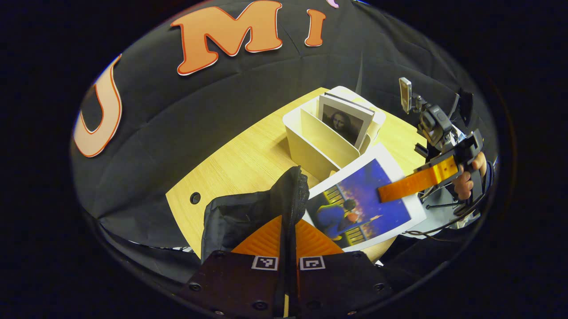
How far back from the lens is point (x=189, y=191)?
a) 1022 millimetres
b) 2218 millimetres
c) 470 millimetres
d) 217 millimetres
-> c) 470 millimetres
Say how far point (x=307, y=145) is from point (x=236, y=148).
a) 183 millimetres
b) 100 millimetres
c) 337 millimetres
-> c) 337 millimetres
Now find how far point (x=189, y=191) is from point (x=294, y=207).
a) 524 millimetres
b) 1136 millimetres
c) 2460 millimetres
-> a) 524 millimetres
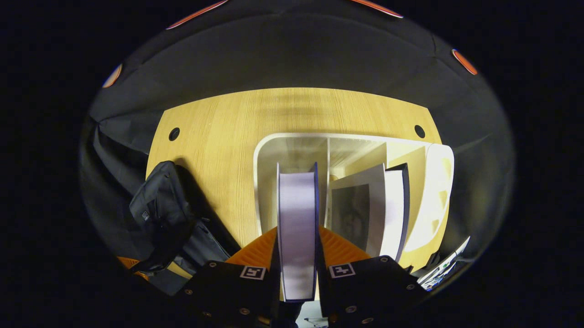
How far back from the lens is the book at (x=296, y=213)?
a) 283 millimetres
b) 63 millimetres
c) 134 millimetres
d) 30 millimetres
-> c) 134 millimetres
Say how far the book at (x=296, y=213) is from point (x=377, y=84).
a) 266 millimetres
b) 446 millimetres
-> b) 446 millimetres
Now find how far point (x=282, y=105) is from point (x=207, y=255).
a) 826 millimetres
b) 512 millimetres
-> b) 512 millimetres
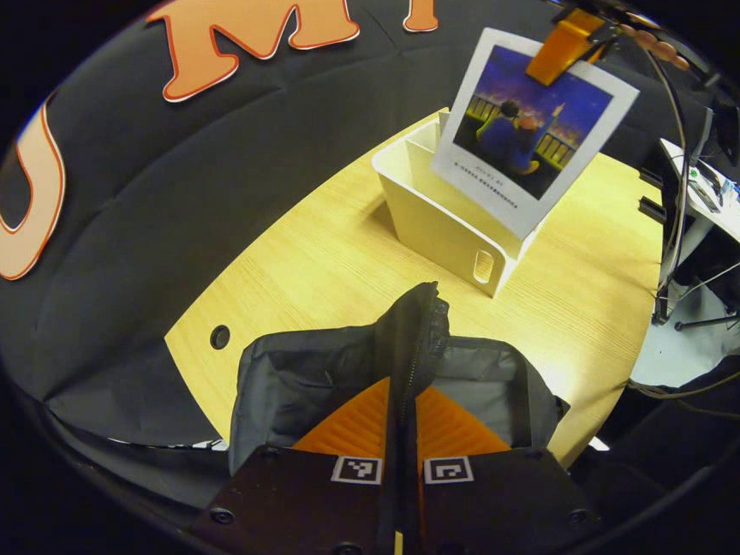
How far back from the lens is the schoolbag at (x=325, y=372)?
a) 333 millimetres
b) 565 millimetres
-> a) 333 millimetres
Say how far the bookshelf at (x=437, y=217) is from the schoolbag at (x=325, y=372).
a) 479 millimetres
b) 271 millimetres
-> b) 271 millimetres
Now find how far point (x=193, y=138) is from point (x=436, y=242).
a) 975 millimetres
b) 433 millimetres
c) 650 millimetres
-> b) 433 millimetres
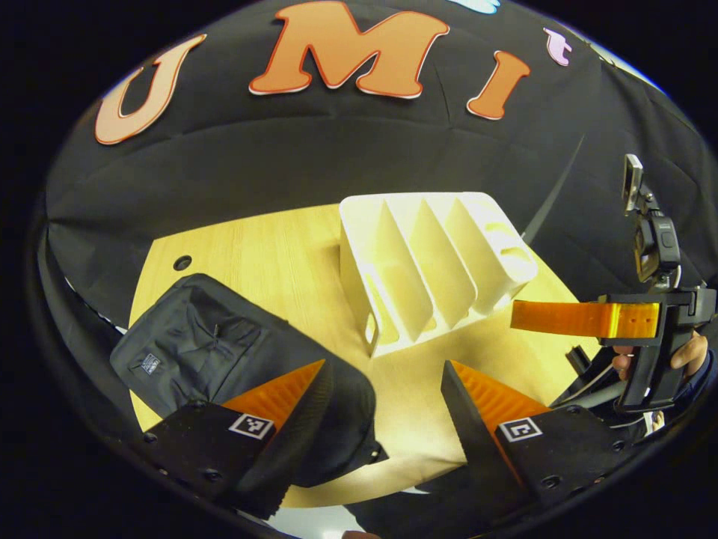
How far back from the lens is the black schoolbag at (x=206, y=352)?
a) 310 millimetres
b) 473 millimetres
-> a) 310 millimetres
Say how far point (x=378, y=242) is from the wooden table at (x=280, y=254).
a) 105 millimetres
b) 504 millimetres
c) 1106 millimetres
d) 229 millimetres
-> d) 229 millimetres
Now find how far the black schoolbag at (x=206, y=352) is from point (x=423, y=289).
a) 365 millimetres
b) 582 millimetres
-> a) 365 millimetres
